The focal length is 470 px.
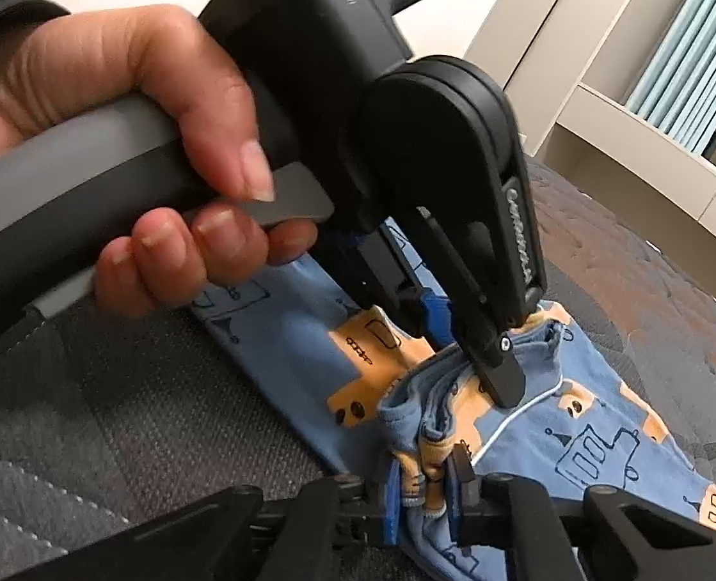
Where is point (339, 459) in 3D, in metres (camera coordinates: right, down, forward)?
(-0.007, 0.057, 0.154)

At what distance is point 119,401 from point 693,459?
35.4 centimetres

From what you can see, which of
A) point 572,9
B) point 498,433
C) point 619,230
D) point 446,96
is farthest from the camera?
point 572,9

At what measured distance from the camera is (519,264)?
0.468ft

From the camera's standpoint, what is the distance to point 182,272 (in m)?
0.125

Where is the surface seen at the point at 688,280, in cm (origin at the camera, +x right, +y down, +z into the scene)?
(83.8, -4.8, 99.8)

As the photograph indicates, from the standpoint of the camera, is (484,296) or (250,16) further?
(484,296)

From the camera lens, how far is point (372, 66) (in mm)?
117

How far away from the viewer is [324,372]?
0.181 m

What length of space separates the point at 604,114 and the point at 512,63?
474 millimetres

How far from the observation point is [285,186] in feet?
0.477

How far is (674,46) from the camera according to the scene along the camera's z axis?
65.27 inches

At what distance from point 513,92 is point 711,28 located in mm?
1098

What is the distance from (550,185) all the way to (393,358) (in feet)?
3.067

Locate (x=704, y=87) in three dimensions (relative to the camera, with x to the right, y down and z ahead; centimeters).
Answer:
(153.4, -100.7, 160.6)

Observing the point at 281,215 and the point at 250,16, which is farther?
the point at 281,215

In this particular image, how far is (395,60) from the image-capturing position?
0.121 m

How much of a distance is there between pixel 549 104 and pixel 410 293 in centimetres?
186.9

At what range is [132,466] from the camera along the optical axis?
12.3cm

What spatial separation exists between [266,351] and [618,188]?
2110 mm

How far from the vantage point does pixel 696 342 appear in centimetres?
53.7

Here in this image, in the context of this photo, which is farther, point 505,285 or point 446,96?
point 505,285

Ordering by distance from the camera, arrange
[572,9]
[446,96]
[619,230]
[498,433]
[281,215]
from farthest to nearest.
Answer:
1. [572,9]
2. [619,230]
3. [498,433]
4. [281,215]
5. [446,96]
